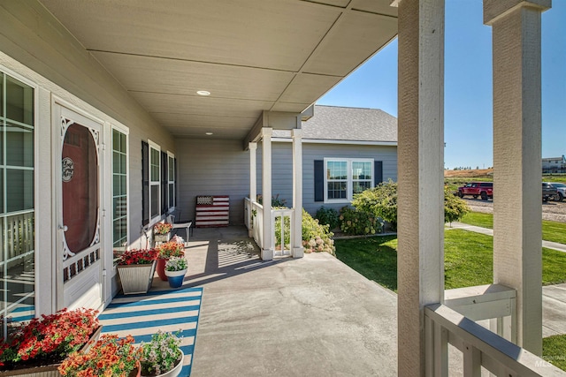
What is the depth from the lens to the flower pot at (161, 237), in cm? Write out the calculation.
Edge pixels: (153, 239), (170, 236)
Physical size across the line of sight ≈ 32.7 cm
Size in pixels = √((170 − 153)² + (239 − 236)²) = 17 px
Focal length ≈ 270 px
Distance = focal length × physical size ÷ size in pixels = 270 × 32.7 ÷ 17 = 519.4 cm
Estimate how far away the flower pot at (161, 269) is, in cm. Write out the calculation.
Edge pixels: (160, 257), (162, 281)
Physical size across the line of sight ≈ 35.3 cm
Size in pixels = √((162 − 160)² + (281 − 257)²) = 24 px
Distance = focal length × physical size ÷ size in pixels = 270 × 35.3 ÷ 24 = 397.1 cm
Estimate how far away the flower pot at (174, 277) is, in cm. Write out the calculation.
Edge pixels: (165, 272), (186, 272)
Physical size across the line of sight ≈ 30.5 cm
Size in pixels = 186 − 165 = 21 px
Distance = focal length × physical size ÷ size in pixels = 270 × 30.5 ÷ 21 = 392.1 cm
